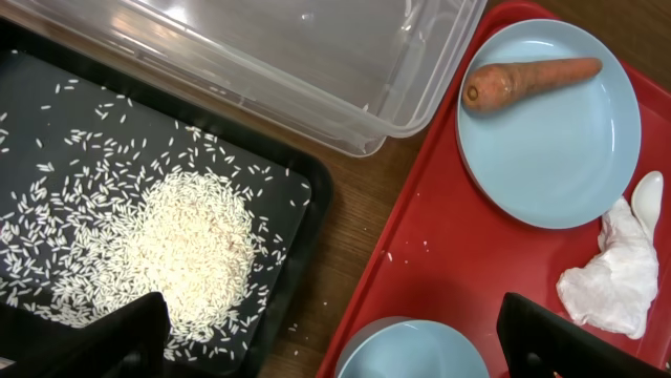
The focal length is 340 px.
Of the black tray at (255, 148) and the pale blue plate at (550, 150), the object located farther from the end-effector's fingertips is the pale blue plate.
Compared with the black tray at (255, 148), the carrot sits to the right in the photo.
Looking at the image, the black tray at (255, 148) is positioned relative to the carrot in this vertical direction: down.
